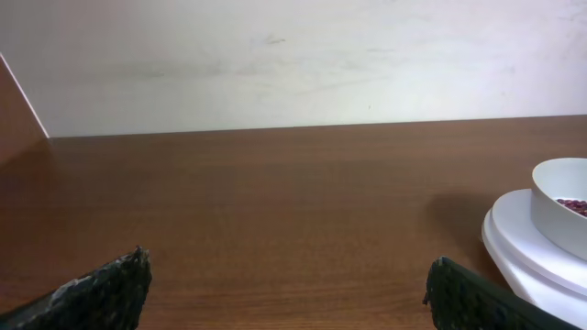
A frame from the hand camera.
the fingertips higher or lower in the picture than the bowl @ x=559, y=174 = Lower
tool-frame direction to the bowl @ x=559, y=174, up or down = Down
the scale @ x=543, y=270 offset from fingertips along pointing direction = 112 mm
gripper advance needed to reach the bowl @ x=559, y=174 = 196 mm
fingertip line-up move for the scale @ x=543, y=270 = 209 mm to the right; 115 mm down
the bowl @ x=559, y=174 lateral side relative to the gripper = Right
